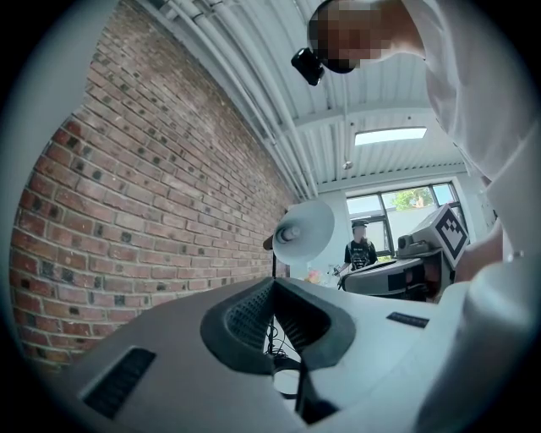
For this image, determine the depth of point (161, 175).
0.46 m

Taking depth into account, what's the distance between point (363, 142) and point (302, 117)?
0.93 m

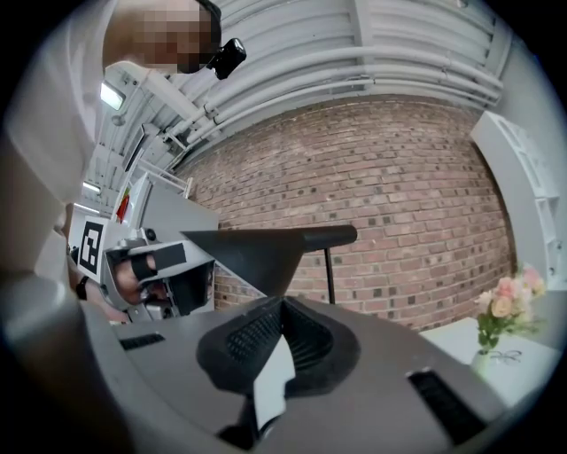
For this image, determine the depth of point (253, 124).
1.22 m

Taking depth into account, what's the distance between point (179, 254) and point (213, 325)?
0.09 m

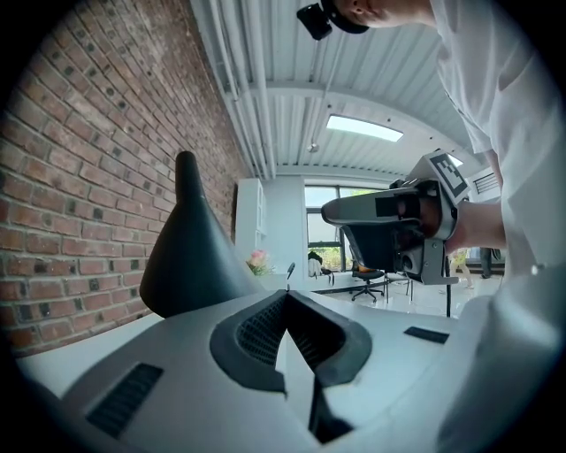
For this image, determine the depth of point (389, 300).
1.83 m

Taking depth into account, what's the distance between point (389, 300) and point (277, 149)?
3.54 m

